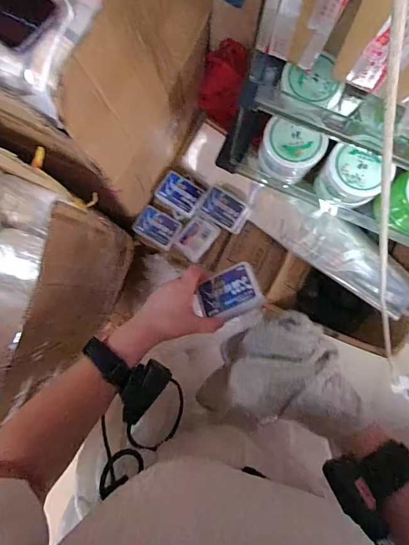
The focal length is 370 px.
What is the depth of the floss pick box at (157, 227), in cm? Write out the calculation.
Endpoints: (137, 216), (174, 239)
Actual size ≈ 8.9 cm
Size in pixels = √((174 − 137)² + (239 − 216)²) = 44 px
Distance from the camera = focal length × actual size / size in pixels = 370 × 8.9 / 44 = 74.8 cm
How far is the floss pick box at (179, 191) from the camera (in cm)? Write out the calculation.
Endpoints: (157, 185), (197, 207)
Actual size ≈ 9.2 cm
Size in pixels = √((197 − 157)² + (207 − 185)²) = 46 px
Distance from the camera = focal length × actual size / size in pixels = 370 × 9.2 / 46 = 74.0 cm
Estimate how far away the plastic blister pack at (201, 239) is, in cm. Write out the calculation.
Endpoints: (212, 222), (186, 259)
Actual size ≈ 9.2 cm
Size in pixels = √((212 − 186)² + (259 − 222)²) = 45 px
Distance from the camera = focal length × actual size / size in pixels = 370 × 9.2 / 45 = 75.6 cm
